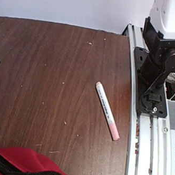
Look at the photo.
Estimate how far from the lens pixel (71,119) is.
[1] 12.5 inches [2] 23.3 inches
1
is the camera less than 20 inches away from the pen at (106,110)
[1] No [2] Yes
2
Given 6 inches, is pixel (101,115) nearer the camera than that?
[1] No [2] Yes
1
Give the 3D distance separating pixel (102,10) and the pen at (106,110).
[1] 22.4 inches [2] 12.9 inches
2
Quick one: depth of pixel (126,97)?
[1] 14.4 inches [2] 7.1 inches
1
